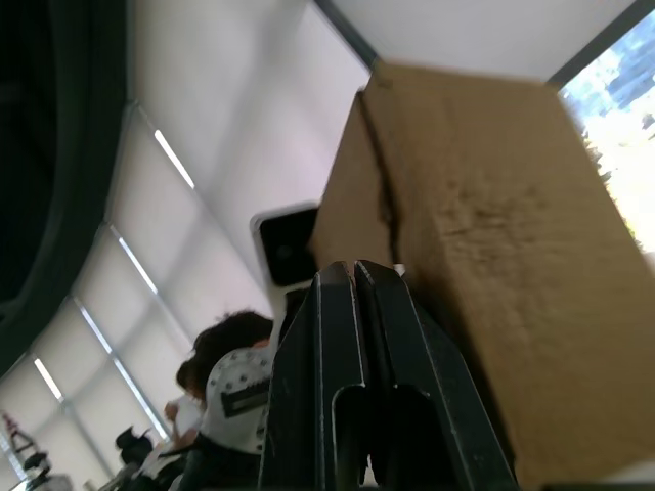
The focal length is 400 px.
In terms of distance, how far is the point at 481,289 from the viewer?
0.285ft

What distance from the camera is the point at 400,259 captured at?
0.10 meters

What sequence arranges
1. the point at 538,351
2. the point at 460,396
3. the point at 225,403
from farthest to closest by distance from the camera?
the point at 225,403 → the point at 538,351 → the point at 460,396

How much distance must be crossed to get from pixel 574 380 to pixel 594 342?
0.46 inches

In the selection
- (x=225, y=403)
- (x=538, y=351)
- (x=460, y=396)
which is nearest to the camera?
(x=460, y=396)

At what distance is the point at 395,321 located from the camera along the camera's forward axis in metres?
0.07

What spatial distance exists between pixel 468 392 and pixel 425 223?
0.139 ft

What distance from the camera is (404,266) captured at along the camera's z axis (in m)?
0.10

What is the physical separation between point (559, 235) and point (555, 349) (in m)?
0.03

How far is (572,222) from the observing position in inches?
4.09

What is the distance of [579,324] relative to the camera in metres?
0.09

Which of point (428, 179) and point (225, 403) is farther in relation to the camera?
point (225, 403)

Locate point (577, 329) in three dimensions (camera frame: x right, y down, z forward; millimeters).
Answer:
(56, 19, 90)

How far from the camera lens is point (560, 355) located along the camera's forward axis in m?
0.09

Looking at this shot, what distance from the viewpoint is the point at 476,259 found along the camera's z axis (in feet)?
0.29

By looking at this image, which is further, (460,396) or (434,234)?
(434,234)

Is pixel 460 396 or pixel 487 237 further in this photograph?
pixel 487 237

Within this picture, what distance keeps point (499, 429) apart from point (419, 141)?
0.06 metres

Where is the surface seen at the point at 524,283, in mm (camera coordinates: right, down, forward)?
(44, 9, 91)

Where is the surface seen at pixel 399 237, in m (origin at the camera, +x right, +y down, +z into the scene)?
(0.018, -0.002, 0.104)

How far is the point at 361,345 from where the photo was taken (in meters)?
0.07
